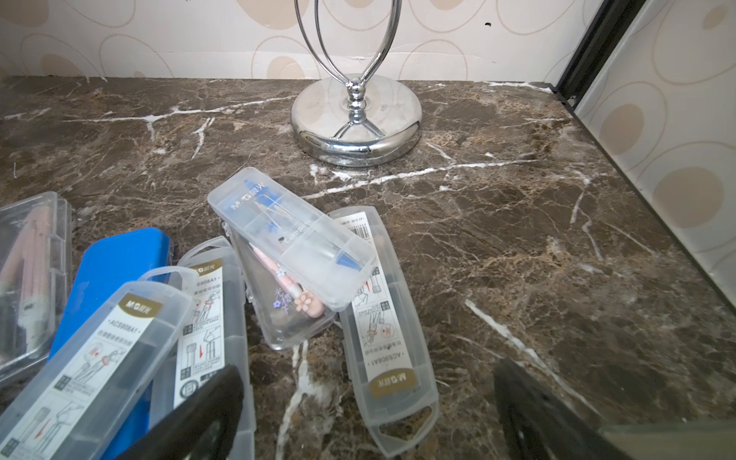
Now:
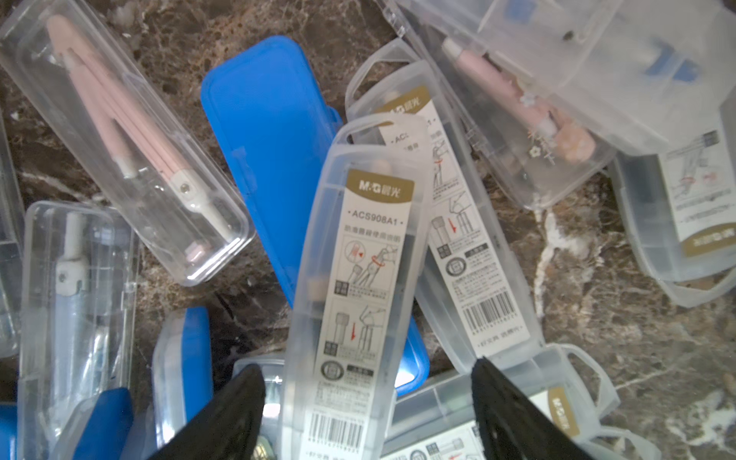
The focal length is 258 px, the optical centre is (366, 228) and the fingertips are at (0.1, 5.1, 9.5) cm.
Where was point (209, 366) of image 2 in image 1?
out of view
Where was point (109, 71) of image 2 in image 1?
[44, 233]
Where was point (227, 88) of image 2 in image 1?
[103, 249]
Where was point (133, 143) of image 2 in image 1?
[22, 274]
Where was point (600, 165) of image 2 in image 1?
[327, 320]
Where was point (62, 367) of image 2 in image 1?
out of view
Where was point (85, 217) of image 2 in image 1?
out of view
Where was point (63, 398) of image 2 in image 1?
out of view
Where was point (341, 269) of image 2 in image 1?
[74, 365]
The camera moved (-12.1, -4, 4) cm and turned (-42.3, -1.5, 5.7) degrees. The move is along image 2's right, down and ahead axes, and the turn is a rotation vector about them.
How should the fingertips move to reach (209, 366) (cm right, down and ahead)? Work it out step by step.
Same point in image 1: out of view, so can't triangulate
Depth by eye ≈ 10.4 cm
Right of the camera ≈ -6.4 cm
Down from the camera ≈ 5.2 cm
Offset = (right, down, depth) - fingertips = (-6.4, 5.2, 10.4) - (0.1, 5.1, 9.5) = (-6.5, 0.1, 0.9) cm
Between the fingers? no
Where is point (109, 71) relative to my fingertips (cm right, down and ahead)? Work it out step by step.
Same point in image 1: (44, 233)
Lens distortion: small
With the camera's turn undone = (44, 233) rotated by (42.3, 1.5, -5.7) degrees = (-25, 54)
Parallax in x = -25 - 109 = -134 px
Pixels from centre = -25 - 366 = -391 px
Depth = (focal length × move right - pixels from centre × move ahead) / parallax = (258 × (-12.1) - (-391) × 4) / (-134) = (-3121.8 - (-1564)) / (-134) = -1557.8 / (-134) = 11.6 cm
Right of the camera ≈ -11.6 cm
Down from the camera ≈ -6.6 cm
Offset = (right, down, depth) - fingertips = (-11.6, -6.6, 11.6) - (0.1, 5.1, 9.5) = (-11.7, -11.7, 2.1) cm
Between the fingers? no
